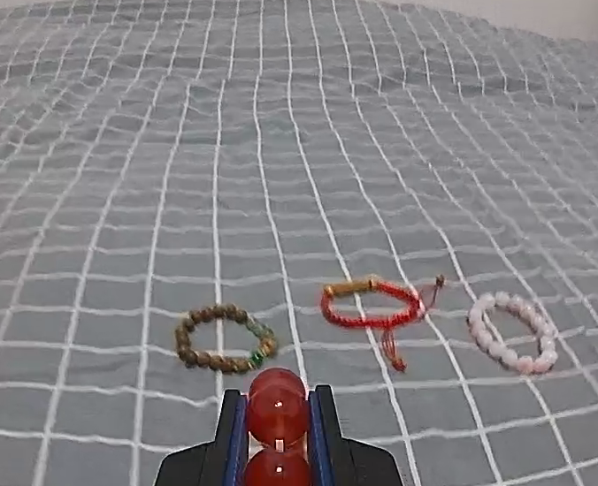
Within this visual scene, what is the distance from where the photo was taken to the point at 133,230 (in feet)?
1.46

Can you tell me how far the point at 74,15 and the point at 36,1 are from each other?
156 mm

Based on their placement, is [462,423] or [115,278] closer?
[462,423]

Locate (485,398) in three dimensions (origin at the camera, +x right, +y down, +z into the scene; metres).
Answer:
(0.116, 0.095, 0.314)

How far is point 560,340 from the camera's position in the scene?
0.37m

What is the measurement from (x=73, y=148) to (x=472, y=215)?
0.46 meters

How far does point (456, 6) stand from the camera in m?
1.16

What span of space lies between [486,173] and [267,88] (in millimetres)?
360

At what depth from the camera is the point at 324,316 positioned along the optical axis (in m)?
0.36

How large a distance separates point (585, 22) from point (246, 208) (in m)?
1.18

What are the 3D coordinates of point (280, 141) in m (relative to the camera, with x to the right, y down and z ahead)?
(-0.021, -0.123, 0.655)

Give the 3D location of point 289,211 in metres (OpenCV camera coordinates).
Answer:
(-0.008, -0.029, 0.503)

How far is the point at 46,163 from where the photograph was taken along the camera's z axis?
56.8 cm

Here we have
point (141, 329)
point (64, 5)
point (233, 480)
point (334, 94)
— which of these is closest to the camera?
point (233, 480)

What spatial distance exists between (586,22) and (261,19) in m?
0.85

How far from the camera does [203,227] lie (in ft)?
1.51

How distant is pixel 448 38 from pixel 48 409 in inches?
39.30

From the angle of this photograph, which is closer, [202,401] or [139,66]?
[202,401]

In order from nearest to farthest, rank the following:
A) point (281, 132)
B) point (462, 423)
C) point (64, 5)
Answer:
1. point (462, 423)
2. point (281, 132)
3. point (64, 5)

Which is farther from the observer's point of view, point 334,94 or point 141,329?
point 334,94

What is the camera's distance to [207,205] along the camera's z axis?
0.50 m

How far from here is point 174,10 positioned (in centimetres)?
102.8

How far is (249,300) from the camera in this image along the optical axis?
37.6 centimetres
